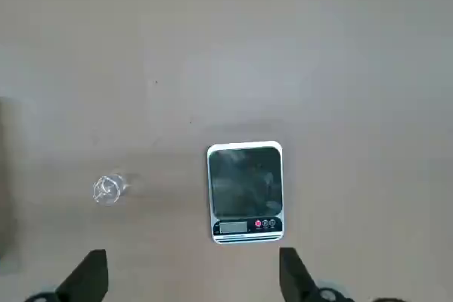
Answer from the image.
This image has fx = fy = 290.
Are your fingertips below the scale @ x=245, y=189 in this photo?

yes

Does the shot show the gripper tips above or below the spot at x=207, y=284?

above

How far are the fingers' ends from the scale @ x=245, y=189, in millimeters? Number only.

430

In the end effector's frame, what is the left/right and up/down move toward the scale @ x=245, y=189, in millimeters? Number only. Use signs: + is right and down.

73, 77

